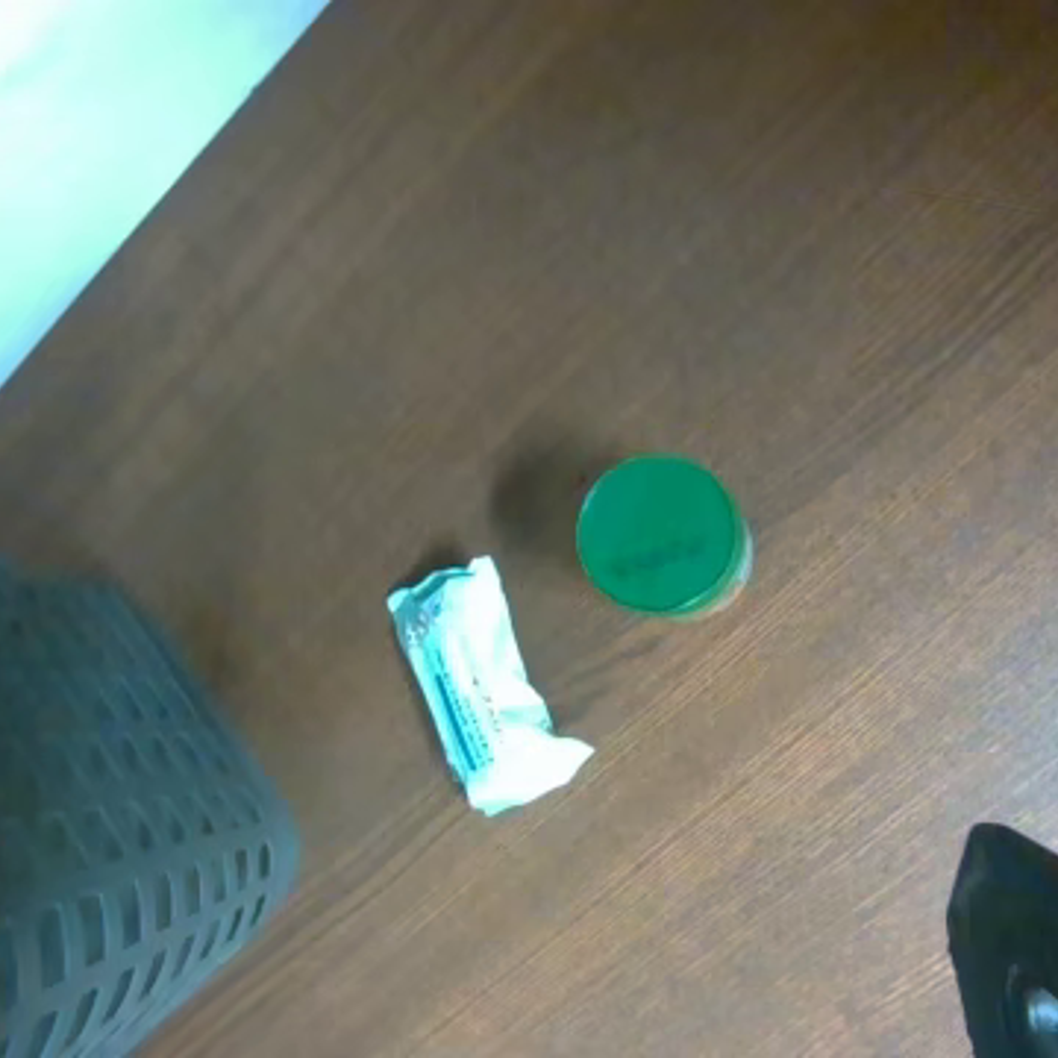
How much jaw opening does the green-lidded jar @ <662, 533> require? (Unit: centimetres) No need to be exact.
7 centimetres.
